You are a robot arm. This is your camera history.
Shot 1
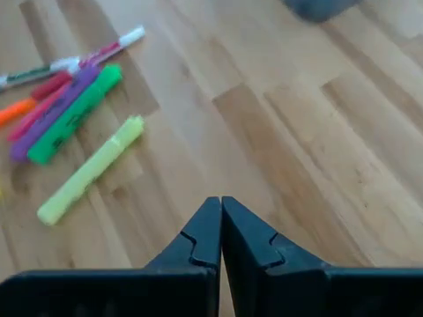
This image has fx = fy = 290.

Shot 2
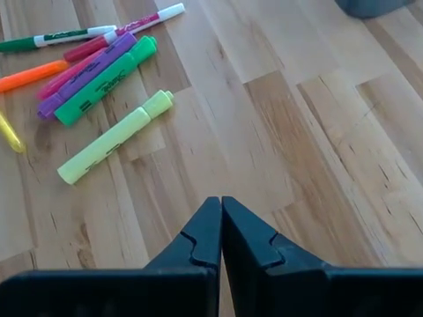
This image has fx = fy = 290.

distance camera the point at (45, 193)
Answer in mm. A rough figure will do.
250 millimeters
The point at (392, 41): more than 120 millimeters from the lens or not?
Yes
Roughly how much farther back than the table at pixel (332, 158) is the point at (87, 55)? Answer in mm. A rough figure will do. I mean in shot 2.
51 millimeters
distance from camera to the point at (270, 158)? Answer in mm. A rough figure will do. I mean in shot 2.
248 millimeters
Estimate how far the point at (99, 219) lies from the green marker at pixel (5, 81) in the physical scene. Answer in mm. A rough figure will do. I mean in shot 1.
189 millimeters
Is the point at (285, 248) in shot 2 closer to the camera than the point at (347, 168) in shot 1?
Yes
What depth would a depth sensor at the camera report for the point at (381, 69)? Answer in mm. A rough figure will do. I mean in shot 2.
268 millimeters
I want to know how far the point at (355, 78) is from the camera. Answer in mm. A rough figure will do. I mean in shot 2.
267 millimeters
